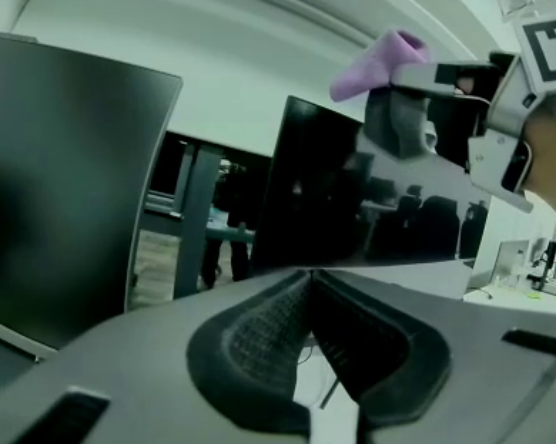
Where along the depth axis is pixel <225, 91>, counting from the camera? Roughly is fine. 596mm
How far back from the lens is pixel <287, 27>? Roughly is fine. 580mm
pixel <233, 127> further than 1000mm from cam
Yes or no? no
